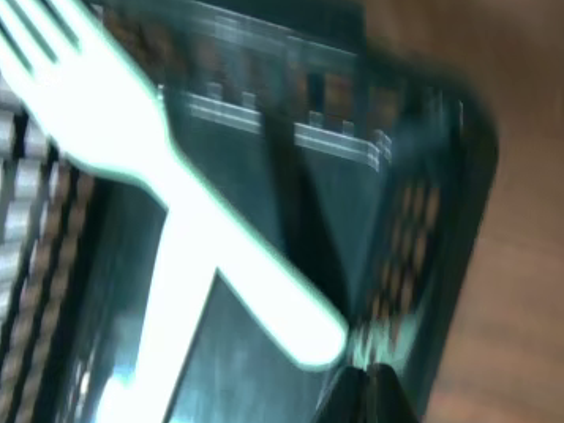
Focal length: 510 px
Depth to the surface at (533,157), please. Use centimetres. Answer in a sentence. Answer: In camera coordinates, the surface at (533,157) has a depth of 19.7 centimetres.
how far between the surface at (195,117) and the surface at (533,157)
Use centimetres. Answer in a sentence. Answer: Going straight from the surface at (195,117) to the surface at (533,157) covers 13.6 centimetres.
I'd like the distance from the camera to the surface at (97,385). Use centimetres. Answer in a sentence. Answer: From the viewpoint of this photo, the surface at (97,385) is 21.4 centimetres away.
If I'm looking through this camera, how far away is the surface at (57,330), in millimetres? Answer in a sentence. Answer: From where the picture was taken, the surface at (57,330) is about 203 millimetres away.
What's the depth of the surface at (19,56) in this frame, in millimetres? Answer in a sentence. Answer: The surface at (19,56) sits 129 millimetres from the camera.
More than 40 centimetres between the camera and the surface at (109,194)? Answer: No.
